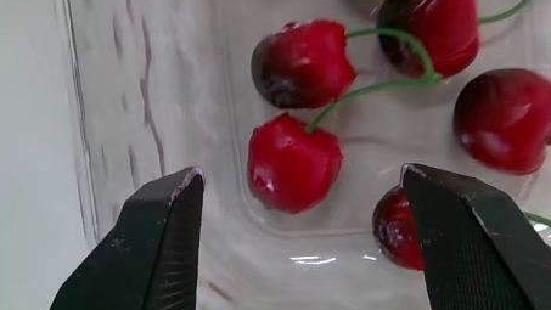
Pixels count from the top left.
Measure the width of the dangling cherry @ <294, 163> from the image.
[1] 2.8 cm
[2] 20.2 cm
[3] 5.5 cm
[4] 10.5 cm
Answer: [1]
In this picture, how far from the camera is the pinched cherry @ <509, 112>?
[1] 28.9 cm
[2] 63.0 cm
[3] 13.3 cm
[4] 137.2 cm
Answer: [3]
